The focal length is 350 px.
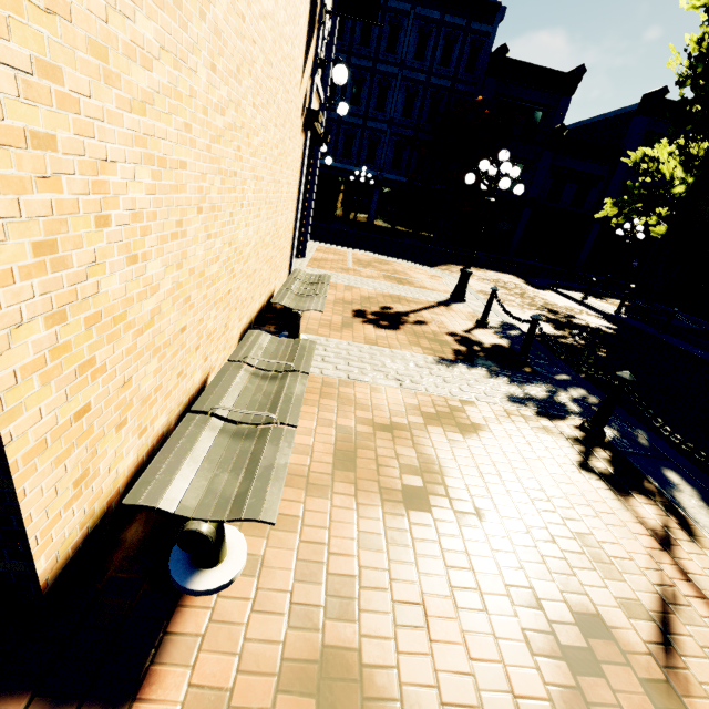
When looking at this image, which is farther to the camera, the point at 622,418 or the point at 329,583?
the point at 622,418

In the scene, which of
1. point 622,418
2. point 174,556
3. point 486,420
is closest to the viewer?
point 174,556

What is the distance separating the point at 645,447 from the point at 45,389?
18.7ft

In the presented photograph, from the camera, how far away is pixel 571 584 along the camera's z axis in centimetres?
243

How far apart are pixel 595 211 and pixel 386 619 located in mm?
30712

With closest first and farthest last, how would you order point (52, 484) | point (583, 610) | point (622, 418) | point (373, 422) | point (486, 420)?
point (52, 484) < point (583, 610) < point (373, 422) < point (486, 420) < point (622, 418)

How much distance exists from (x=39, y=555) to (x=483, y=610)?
2364 mm

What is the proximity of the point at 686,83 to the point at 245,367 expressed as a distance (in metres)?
17.4

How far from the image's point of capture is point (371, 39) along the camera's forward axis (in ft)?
69.6

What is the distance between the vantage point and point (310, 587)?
2.07 m

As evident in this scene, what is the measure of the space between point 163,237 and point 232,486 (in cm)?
157

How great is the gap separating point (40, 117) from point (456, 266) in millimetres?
17866

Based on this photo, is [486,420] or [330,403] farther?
[486,420]

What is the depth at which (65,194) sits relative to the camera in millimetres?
1394

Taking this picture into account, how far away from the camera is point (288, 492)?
267 centimetres

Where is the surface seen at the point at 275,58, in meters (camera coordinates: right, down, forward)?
(-0.90, -3.37, 4.04)

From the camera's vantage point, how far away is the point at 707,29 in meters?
11.1

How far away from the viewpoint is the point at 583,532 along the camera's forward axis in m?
2.89

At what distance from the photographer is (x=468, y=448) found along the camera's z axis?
3646 mm

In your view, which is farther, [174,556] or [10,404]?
[174,556]

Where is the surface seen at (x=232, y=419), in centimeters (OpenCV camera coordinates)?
(-84, 45, 244)

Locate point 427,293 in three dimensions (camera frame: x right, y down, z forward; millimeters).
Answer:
(2032, -1722, 9930)

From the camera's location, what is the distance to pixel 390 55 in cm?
2150
